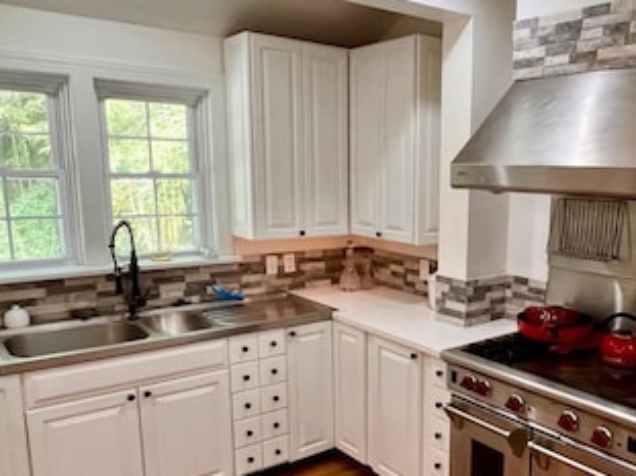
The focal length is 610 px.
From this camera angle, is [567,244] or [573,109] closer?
[573,109]

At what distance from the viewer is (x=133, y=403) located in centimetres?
286

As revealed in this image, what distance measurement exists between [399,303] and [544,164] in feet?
5.17

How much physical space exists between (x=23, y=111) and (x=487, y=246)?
230 cm

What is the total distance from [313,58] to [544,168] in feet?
5.99

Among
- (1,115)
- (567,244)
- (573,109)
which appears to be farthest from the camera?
(1,115)

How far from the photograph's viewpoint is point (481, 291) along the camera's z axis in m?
2.98

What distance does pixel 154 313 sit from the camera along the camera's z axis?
3400 millimetres

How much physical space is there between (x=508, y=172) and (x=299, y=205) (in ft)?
5.19

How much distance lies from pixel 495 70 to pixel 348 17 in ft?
3.31

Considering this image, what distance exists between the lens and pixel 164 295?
352cm

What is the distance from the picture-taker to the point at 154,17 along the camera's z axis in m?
3.34

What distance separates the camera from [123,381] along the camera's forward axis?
2.83 metres

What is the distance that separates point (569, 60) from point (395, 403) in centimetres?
173

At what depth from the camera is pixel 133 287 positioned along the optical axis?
3.34 metres

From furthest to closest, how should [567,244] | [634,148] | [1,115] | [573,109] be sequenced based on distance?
[1,115] → [567,244] → [573,109] → [634,148]

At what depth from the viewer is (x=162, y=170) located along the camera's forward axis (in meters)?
3.61

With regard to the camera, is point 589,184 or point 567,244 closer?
point 589,184

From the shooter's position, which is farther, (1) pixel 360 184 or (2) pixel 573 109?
(1) pixel 360 184

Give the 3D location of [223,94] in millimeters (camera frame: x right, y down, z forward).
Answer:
(-477, -777, 3616)

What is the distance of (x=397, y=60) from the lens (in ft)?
10.8

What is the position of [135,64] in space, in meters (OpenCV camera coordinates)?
(-0.86, -0.85, 3.38)

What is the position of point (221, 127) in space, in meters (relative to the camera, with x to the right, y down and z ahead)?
(-0.49, -0.60, 3.64)
